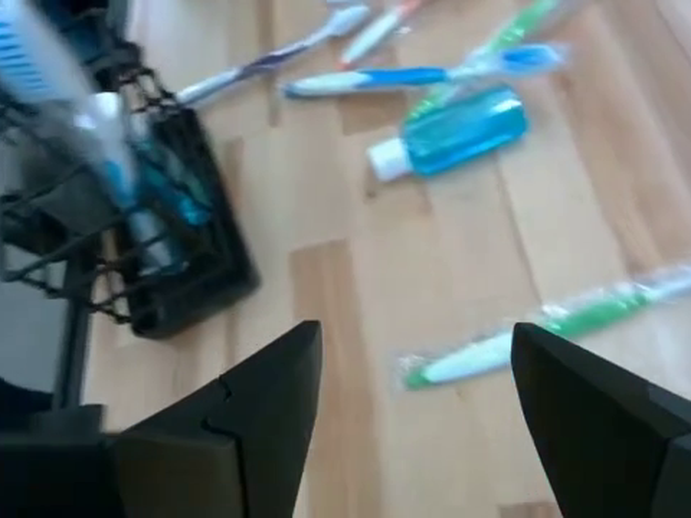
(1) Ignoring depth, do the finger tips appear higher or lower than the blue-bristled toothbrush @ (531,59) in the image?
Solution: lower
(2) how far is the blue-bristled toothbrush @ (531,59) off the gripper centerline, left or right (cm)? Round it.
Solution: 8 centimeters to the right
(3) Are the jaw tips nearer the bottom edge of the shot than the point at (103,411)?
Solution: no
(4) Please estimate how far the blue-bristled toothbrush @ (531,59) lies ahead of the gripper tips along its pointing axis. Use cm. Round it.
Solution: 19 centimeters
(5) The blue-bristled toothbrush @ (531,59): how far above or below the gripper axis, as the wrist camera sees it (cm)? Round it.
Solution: 7 centimeters up
